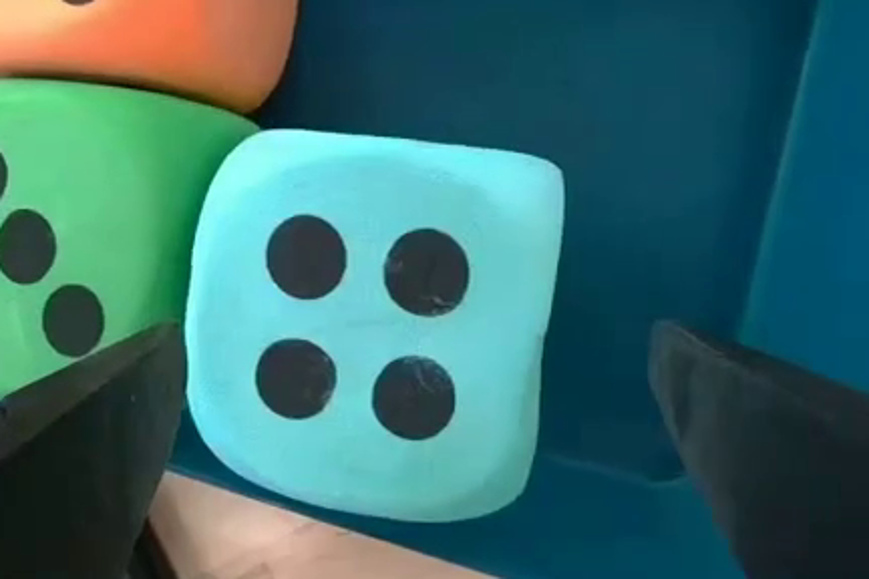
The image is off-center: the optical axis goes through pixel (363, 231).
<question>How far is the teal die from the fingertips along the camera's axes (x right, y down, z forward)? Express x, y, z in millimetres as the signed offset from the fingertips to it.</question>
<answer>(-9, 0, 18)</answer>
